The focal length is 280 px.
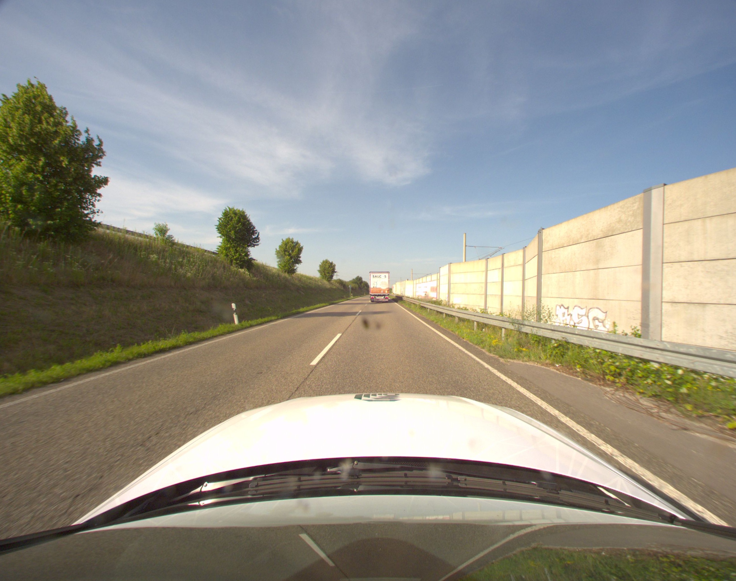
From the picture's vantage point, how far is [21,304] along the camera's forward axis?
7.73m

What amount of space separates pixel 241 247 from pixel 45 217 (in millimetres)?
14914

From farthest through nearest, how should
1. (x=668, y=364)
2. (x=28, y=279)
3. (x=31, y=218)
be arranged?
1. (x=31, y=218)
2. (x=28, y=279)
3. (x=668, y=364)

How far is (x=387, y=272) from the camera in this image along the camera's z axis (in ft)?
115

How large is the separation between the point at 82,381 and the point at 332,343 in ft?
16.0

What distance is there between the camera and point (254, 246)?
27726mm

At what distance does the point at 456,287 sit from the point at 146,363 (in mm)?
25021

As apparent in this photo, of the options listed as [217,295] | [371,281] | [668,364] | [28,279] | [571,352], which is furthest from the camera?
[371,281]

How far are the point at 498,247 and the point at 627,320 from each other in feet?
77.7

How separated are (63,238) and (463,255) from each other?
2916 cm

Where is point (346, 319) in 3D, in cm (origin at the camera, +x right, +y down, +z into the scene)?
(-144, 162, 1479)

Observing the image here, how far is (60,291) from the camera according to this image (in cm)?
910

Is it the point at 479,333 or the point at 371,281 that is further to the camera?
the point at 371,281

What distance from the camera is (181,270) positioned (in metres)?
16.3

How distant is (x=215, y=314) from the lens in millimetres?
14550

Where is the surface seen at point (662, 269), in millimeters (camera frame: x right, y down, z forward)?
(7547, -497, 7186)

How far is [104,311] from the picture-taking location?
9498mm

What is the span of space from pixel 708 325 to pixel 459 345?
18.4 feet

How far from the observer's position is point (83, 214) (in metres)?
11.7

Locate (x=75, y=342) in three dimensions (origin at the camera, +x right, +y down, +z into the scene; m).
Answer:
(-7.94, 1.41, 7.36)

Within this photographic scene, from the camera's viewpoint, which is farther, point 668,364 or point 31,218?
point 31,218

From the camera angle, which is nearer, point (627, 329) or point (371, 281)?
point (627, 329)

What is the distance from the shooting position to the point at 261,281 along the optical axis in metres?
26.8
